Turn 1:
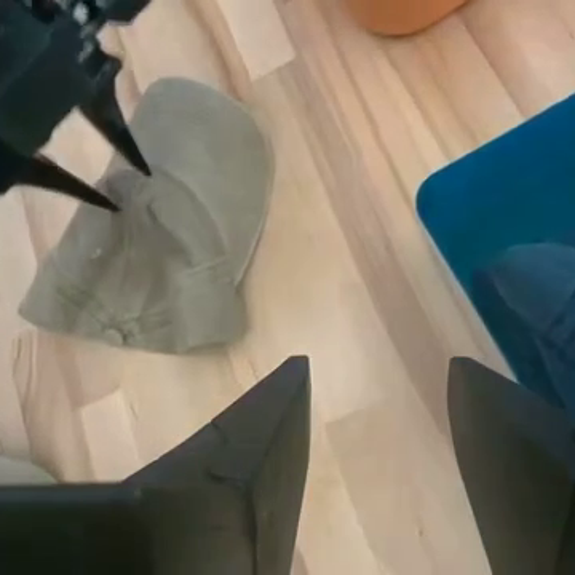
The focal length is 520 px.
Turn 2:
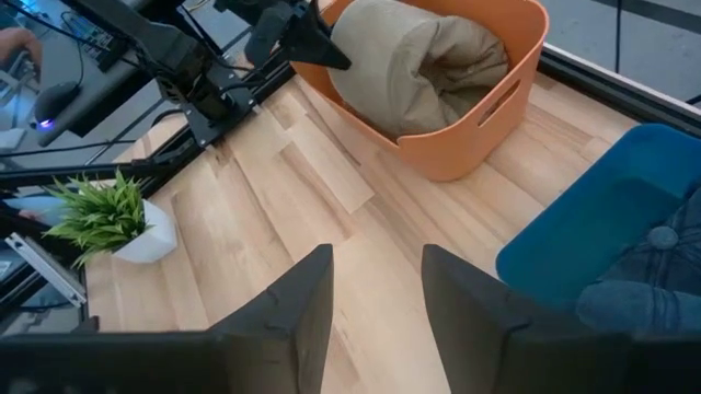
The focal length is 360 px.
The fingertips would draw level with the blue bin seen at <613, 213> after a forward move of 0.208m.
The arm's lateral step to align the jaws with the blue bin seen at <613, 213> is 0.237m to the right.
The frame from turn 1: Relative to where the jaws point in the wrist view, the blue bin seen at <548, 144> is 0.029m up.
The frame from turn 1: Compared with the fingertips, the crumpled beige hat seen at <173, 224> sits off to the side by 0.119m to the left.
